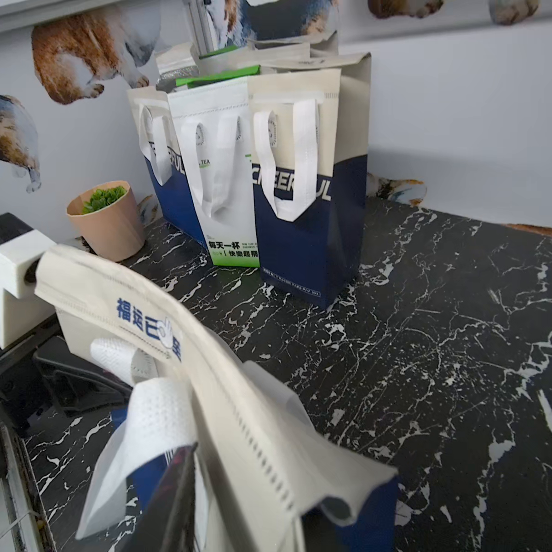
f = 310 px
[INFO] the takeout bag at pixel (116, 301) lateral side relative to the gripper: left
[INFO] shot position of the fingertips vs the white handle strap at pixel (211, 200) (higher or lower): lower
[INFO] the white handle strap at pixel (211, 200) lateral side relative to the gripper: left
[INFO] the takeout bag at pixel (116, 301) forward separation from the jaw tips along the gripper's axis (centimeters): 7.2
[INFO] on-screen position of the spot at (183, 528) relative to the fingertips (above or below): below
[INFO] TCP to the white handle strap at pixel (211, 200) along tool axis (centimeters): 41.0
